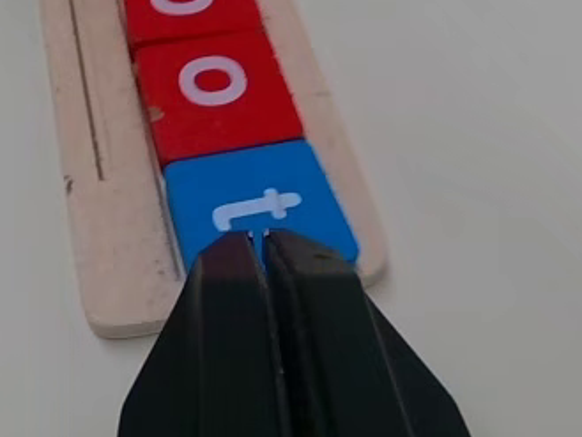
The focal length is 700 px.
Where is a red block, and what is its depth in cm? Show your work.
Location: (216, 96)
Endpoints: (145, 108), (284, 79)
Size in pixels = √((284 − 145)² + (108 − 79)²) = 142 px
True size ≈ 3.3 cm
Distance = focal length × true size / size in pixels = 700 × 3.3 / 142 = 16.3 cm
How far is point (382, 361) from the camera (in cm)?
6.8
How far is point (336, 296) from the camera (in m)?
0.07
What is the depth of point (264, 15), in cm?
17.9
